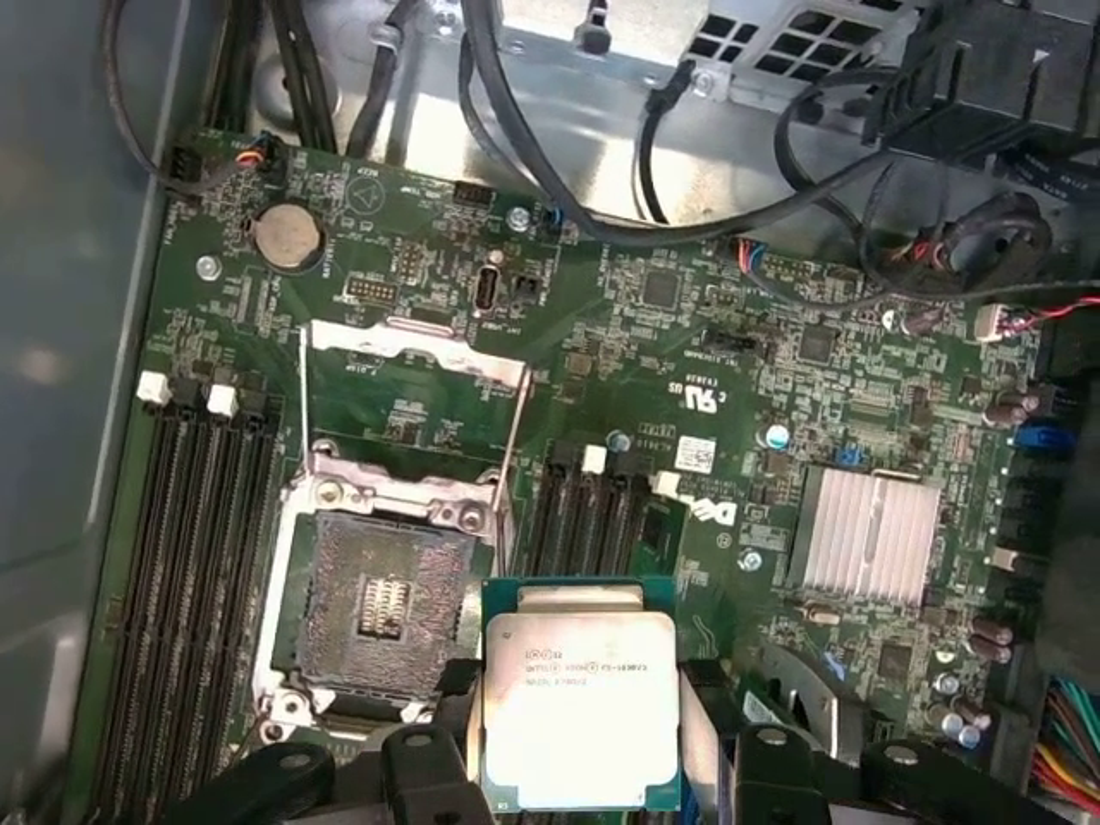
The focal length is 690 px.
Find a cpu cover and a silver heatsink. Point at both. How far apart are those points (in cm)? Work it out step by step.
Cpu cover: pixel (415, 337), depth ~ 22.5 cm
Silver heatsink: pixel (868, 538), depth ~ 23.0 cm
Gap across the image ~ 16.7 cm
Depth gap = 23.0 - 22.5 = 0.5 cm
Distance = sqrt(gap across the image**2 + depth gap**2) = sqrt(16.7**2 + 0.5**2) = 16.7 cm
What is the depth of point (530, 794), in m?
0.15
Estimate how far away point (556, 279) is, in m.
0.23
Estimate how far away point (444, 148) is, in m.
0.24
